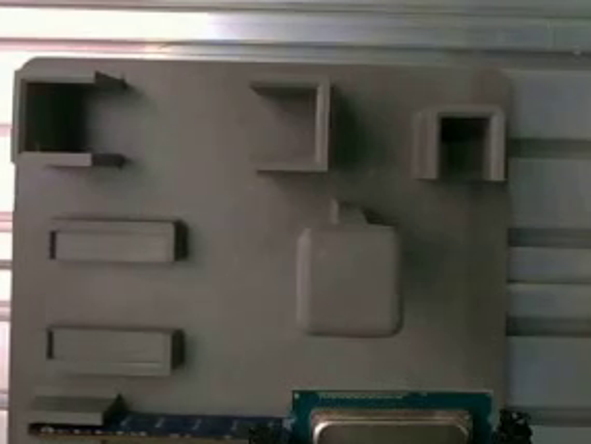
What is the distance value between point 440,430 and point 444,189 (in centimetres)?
21.7

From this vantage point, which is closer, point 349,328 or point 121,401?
point 349,328

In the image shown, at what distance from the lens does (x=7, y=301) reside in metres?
0.383

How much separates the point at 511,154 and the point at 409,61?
62 millimetres

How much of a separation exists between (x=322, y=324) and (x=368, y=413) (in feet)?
0.237

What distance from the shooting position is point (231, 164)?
363mm

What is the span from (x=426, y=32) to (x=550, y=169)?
3.26 inches

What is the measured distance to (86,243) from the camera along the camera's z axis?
1.189ft

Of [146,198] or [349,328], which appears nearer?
[349,328]

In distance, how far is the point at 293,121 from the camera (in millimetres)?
360

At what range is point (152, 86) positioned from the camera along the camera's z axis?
0.364 m

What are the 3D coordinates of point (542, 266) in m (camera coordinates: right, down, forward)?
(0.110, 0.020, 0.364)

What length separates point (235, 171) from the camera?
0.363m

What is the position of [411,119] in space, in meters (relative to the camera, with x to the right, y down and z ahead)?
(0.051, -0.045, 0.357)

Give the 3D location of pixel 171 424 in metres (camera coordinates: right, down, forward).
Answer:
(-0.053, 0.086, 0.365)

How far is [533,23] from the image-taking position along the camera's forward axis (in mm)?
356

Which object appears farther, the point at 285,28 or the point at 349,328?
the point at 285,28

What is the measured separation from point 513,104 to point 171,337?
18.1cm

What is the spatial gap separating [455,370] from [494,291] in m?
0.039

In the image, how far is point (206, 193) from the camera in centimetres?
36.5

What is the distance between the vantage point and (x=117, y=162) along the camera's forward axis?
1.187 ft
